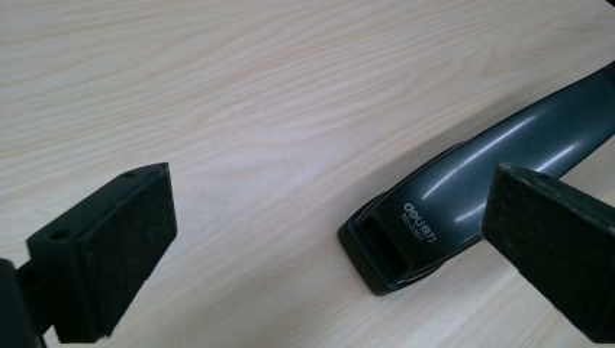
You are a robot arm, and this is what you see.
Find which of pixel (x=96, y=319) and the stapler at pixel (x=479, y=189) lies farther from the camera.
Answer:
stapler at pixel (x=479, y=189)
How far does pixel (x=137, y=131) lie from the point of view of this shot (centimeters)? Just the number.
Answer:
20
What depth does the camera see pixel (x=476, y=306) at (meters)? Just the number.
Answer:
0.18
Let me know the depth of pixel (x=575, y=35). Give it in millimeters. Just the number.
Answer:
358
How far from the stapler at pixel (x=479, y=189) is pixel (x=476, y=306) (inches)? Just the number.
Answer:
3
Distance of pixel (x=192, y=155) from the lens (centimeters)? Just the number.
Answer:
20
